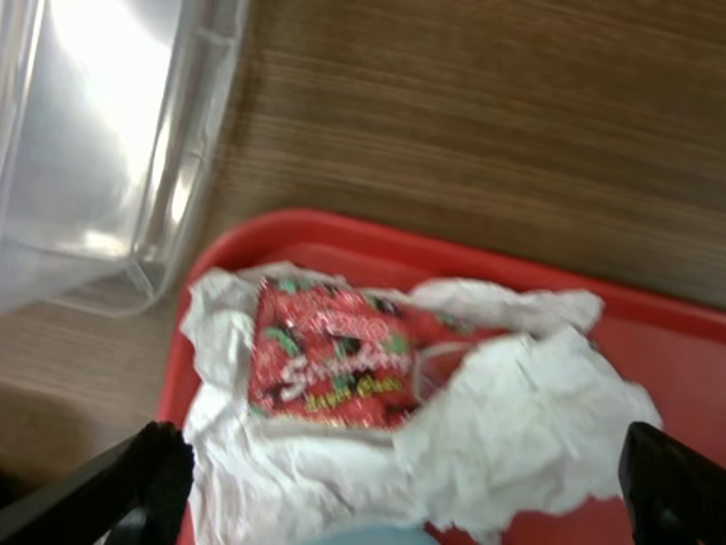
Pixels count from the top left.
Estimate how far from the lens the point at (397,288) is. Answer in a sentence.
The point at (397,288) is at a depth of 20.2 cm.
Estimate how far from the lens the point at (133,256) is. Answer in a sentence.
The point at (133,256) is at a depth of 20.8 cm.
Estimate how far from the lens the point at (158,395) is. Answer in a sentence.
The point at (158,395) is at a depth of 22.0 cm.
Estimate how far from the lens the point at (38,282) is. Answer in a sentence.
The point at (38,282) is at a depth of 21.6 cm.
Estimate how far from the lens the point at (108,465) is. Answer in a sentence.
The point at (108,465) is at a depth of 7.6 cm.
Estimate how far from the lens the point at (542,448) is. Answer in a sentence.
The point at (542,448) is at a depth of 19.0 cm.
